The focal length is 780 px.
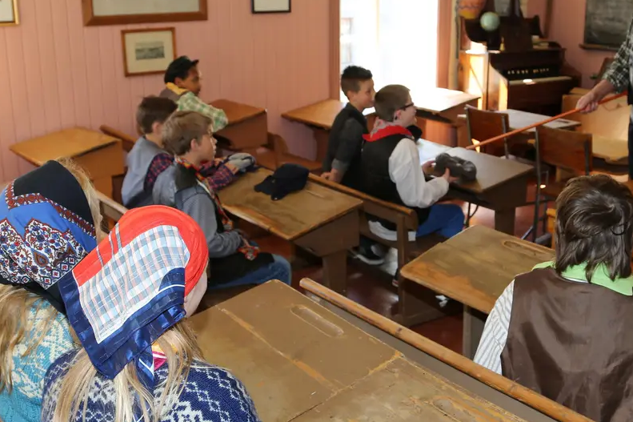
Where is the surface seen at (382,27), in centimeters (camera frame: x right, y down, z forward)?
(61, -166, 702)

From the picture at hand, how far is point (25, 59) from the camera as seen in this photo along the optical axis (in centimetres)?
512

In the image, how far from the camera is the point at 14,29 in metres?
5.05

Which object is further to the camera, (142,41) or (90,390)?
(142,41)

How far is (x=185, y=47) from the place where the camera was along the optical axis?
5732 mm

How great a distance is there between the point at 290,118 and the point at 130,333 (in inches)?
202

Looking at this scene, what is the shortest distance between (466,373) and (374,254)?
2.62 metres

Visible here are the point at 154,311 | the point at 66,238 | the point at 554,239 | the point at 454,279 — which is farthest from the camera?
the point at 454,279

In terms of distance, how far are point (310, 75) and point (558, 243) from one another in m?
4.79

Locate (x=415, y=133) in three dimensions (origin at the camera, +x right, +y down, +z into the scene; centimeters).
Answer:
(54, -42, 418)

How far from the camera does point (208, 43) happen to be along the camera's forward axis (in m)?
5.84

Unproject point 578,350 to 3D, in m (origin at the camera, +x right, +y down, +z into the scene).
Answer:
(0.60, 0.32, 1.74)

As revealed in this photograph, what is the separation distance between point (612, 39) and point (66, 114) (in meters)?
5.07

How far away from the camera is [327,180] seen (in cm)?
394

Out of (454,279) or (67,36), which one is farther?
(67,36)

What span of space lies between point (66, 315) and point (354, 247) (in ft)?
8.74

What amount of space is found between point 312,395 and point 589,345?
63 cm

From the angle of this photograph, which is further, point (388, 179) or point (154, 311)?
point (388, 179)

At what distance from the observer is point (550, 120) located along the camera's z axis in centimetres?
498

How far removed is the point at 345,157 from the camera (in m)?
4.11

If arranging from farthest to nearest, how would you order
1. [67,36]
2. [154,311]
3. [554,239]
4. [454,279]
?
[67,36] → [454,279] → [554,239] → [154,311]

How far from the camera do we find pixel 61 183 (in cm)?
166

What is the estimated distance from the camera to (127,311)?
1170 millimetres
